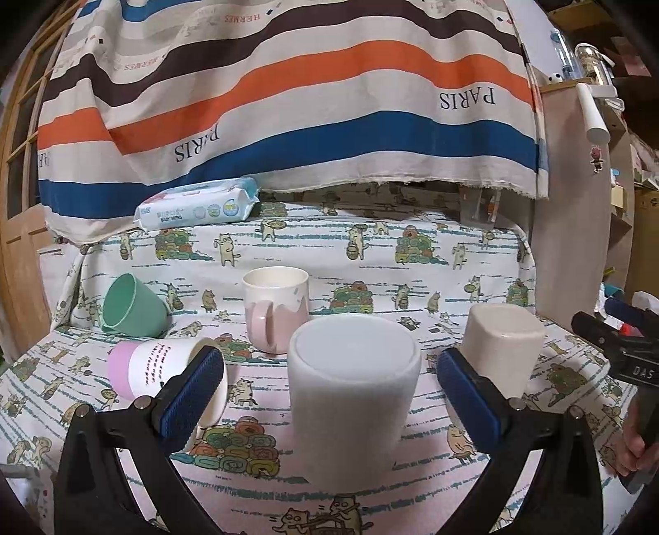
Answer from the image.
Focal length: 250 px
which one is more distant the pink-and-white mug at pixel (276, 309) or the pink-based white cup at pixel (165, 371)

The pink-and-white mug.

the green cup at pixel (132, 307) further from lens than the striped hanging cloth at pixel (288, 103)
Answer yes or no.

No.

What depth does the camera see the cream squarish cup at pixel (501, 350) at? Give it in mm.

149mm.

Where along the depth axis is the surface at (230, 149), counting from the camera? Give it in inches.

15.5in.

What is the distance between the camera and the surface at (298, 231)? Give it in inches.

14.6in.

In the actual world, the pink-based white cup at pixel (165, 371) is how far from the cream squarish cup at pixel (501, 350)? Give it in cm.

25.2cm.

